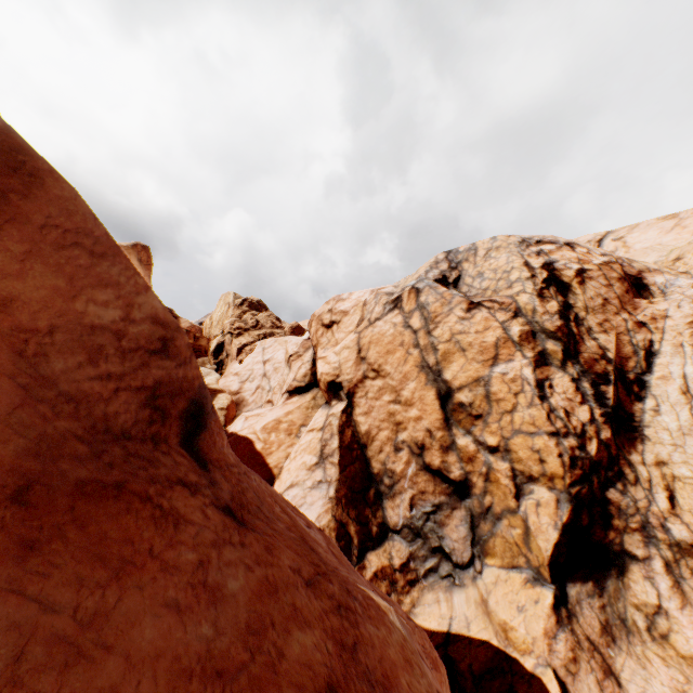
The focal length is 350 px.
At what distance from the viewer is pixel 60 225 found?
185cm

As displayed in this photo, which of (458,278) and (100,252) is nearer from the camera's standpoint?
(100,252)

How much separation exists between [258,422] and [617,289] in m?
22.6

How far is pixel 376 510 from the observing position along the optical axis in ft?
58.3

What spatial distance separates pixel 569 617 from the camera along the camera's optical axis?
12.5 meters

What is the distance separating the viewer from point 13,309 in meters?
1.65

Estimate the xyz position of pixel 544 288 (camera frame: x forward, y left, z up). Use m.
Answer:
(17.72, -10.11, 2.96)

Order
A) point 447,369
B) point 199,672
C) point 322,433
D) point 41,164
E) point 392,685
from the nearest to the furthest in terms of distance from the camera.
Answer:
point 199,672 → point 41,164 → point 392,685 → point 447,369 → point 322,433

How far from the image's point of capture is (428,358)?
1842 centimetres

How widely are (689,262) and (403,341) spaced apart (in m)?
19.5

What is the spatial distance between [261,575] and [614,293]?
22011mm

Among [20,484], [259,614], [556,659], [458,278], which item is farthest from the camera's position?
[458,278]

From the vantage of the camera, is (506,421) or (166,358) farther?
(506,421)

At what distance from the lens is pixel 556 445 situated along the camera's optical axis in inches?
563

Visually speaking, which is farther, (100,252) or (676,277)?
(676,277)

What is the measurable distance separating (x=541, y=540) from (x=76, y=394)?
16776 millimetres

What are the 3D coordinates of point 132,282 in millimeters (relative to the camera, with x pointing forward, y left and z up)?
(2162, 1334, 402)

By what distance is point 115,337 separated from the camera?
6.72 ft

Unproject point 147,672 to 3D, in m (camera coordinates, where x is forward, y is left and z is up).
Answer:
(1.39, 0.80, -1.31)

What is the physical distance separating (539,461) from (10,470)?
55.1 feet

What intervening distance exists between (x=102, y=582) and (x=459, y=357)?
17344 millimetres

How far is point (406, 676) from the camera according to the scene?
8.78 feet

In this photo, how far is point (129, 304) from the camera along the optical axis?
6.98 ft
